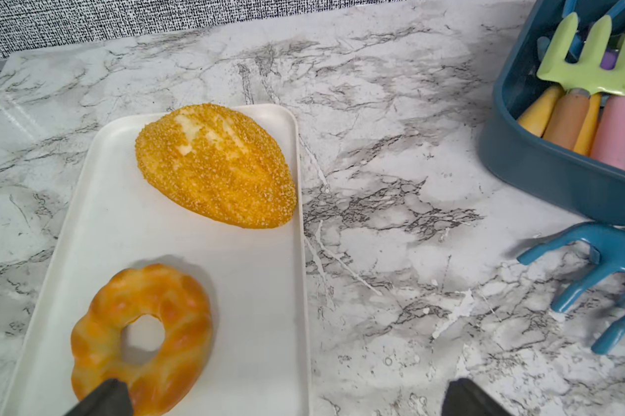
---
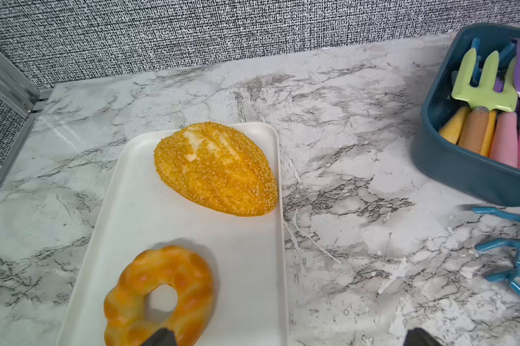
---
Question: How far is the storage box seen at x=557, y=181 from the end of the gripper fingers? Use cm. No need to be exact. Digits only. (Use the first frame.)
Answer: 28

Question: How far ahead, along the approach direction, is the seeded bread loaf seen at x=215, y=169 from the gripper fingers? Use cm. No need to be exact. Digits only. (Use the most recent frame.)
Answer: 18

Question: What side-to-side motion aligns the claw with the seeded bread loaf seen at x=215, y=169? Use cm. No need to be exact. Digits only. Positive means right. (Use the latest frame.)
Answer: -7

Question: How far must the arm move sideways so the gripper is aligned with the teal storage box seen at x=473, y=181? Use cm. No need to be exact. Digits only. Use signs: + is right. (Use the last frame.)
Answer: +20

